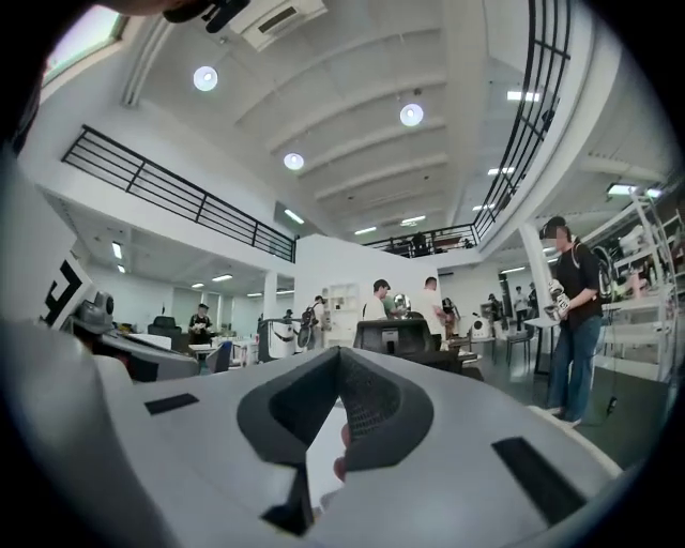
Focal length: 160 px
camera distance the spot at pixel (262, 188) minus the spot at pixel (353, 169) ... -2.1 feet
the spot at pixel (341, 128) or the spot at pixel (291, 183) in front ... The spot at pixel (341, 128)
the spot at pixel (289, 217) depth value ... 17.2 feet
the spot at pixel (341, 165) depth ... 14.6 feet
